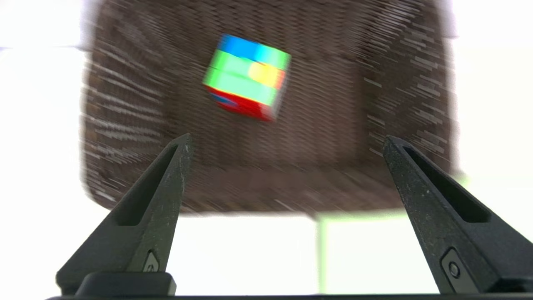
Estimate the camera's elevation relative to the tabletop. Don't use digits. thirty-one centimetres
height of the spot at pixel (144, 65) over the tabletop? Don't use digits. five centimetres
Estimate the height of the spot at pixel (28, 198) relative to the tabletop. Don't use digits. zero centimetres
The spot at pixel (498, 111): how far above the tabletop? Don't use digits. zero centimetres
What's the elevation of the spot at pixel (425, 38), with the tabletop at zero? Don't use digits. ten centimetres
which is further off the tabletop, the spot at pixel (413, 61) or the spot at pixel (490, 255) the spot at pixel (490, 255)
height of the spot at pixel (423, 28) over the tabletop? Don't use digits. ten centimetres
